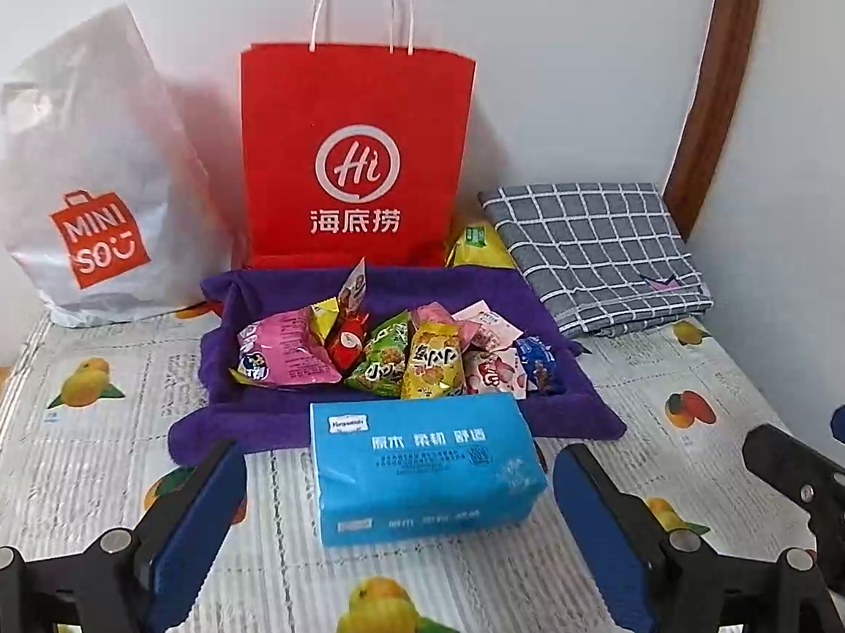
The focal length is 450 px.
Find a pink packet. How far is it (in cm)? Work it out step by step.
Position in the image: (279, 346)
Edges: (240, 350), (321, 344)
Apparent size = sqrt((321 - 240)^2 + (350 - 344)^2) = 81 px
Real size ≈ 6.8 cm
Distance from the camera = focal length * real size / apparent size = 450 * 6.8 / 81 = 37.8 cm
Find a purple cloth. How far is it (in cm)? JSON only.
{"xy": [263, 419], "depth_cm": 32.1}
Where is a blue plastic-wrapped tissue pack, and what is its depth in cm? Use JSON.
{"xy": [437, 465], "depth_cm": 27.8}
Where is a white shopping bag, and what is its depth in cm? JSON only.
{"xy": [92, 175], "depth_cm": 31.3}
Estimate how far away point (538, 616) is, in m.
0.25
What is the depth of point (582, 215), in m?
0.58
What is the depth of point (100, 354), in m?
0.39
